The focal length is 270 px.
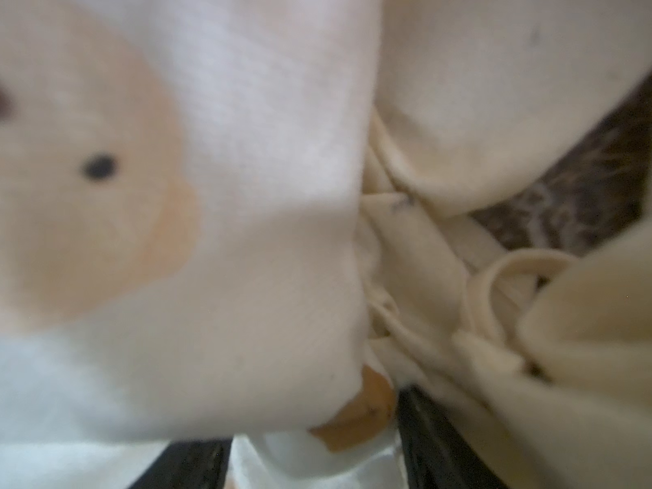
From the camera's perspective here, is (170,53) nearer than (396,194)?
Yes

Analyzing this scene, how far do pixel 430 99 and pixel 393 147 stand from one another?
13 millimetres

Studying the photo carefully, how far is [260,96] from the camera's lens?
0.167 ft

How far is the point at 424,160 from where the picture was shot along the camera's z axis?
0.230ft

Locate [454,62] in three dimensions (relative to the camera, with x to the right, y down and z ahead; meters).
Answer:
(0.029, -0.038, 0.063)

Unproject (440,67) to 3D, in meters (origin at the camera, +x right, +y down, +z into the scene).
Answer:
(0.026, -0.038, 0.063)

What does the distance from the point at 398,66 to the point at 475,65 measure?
1.8cm

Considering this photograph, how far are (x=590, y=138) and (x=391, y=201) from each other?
0.181 feet

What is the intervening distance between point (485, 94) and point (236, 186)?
61 mm

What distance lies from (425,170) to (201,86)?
0.05m

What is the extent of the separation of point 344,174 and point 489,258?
1.97 inches

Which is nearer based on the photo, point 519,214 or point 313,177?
point 313,177

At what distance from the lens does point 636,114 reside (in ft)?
0.23

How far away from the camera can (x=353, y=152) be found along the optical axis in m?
0.06

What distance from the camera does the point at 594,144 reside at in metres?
0.07

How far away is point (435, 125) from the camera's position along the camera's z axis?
68 millimetres

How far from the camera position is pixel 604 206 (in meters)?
0.08

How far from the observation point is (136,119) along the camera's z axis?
0.161 ft

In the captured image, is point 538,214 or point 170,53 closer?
point 170,53

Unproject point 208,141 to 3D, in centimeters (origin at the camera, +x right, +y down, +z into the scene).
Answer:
(-2.3, -1.9, 5.2)

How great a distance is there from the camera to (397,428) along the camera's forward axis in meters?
0.09
